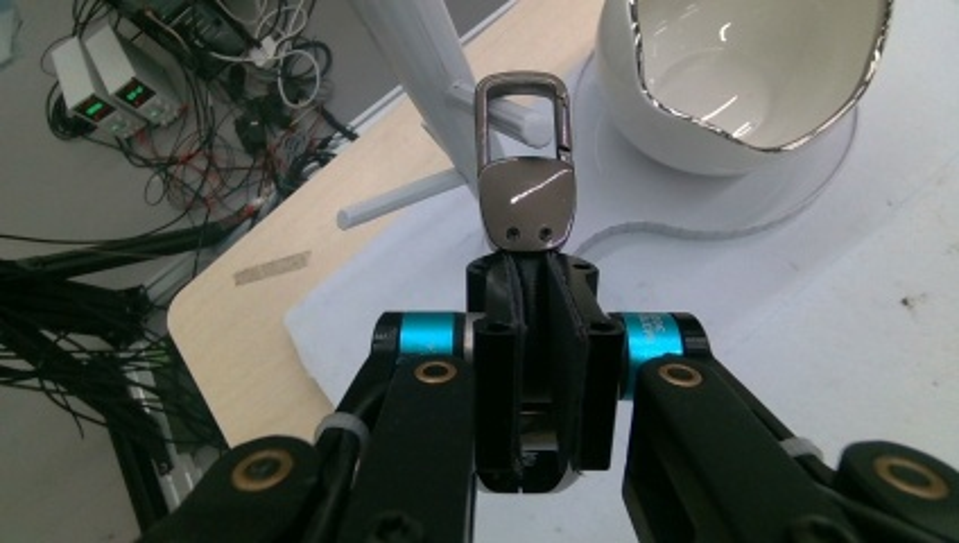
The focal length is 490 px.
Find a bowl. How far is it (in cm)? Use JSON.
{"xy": [733, 75], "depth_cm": 29.9}
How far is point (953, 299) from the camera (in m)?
0.27
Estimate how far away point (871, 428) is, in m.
0.26
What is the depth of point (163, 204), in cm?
124.7
